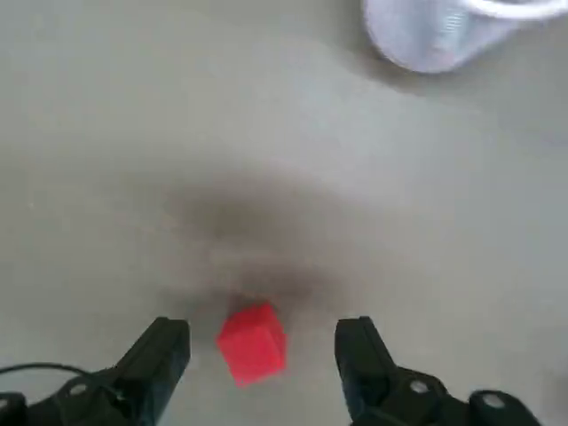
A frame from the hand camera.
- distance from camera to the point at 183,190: 24.1 centimeters
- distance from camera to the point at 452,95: 22.5 centimeters
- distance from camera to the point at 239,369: 22.4 centimeters
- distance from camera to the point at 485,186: 23.5 centimeters
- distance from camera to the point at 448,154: 23.2 centimeters
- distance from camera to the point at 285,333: 25.8 centimeters
